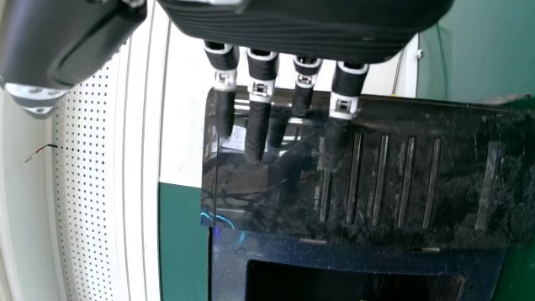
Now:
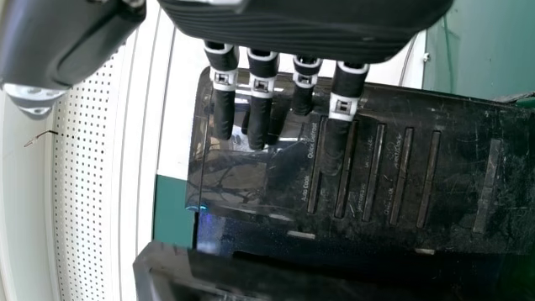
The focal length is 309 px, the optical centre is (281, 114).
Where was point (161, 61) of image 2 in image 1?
[156, 69]
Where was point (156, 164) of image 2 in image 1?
[158, 172]
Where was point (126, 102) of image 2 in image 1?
[124, 112]
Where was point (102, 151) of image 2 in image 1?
[102, 162]
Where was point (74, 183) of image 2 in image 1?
[77, 195]
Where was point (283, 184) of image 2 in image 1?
[294, 196]
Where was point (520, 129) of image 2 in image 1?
[516, 131]
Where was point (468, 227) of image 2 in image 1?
[471, 225]
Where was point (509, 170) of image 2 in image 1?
[507, 170]
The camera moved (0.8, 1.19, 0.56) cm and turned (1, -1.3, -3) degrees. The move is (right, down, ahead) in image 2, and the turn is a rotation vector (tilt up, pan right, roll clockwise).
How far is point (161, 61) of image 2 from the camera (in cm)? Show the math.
Same point in image 1: (156, 69)
Lens distortion: too large to triangulate
Estimated depth: about 49.8 cm
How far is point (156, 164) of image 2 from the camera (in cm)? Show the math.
Same point in image 1: (158, 172)
Lens distortion: too large to triangulate
Estimated depth: about 49.5 cm
